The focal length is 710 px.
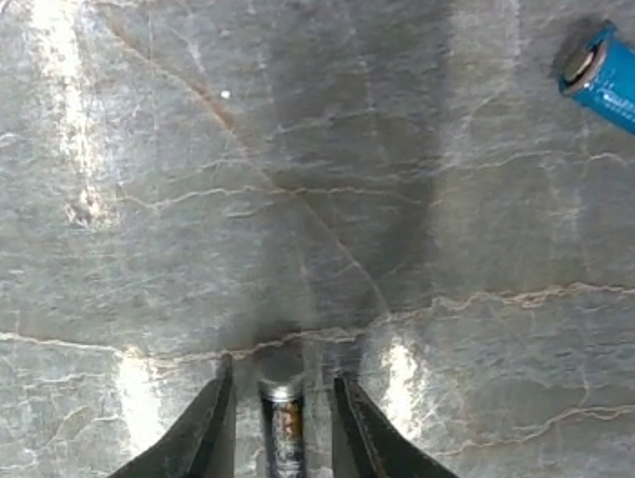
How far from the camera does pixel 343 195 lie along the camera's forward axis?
0.127m

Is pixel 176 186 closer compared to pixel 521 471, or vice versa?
pixel 176 186

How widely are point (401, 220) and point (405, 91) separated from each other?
0.023m

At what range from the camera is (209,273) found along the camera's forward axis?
5.30 inches

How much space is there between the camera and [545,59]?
0.116 m

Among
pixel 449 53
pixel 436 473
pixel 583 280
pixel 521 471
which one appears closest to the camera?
pixel 436 473

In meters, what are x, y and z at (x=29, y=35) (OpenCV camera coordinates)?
(-0.046, -0.032, 0.114)

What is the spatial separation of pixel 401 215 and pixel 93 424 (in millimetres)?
83

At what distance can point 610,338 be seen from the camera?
0.465ft

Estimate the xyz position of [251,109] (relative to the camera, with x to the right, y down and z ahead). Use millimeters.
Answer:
(-11, -21, 120)

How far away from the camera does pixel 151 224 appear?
0.425 ft

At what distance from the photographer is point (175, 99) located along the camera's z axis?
4.67 inches

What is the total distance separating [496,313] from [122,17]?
0.086 metres

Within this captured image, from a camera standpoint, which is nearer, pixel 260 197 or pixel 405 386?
pixel 260 197

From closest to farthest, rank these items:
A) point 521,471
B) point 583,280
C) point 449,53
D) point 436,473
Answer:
1. point 436,473
2. point 449,53
3. point 583,280
4. point 521,471

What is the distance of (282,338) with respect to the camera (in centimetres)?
14.2

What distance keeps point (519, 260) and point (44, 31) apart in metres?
0.091

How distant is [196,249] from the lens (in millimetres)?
132

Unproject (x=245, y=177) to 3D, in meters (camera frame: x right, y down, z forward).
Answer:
(-0.013, -0.011, 0.125)

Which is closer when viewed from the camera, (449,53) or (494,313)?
(449,53)

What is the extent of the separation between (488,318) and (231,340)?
0.168 feet

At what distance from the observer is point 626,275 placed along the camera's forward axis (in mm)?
135

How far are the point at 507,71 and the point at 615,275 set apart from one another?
0.046 metres
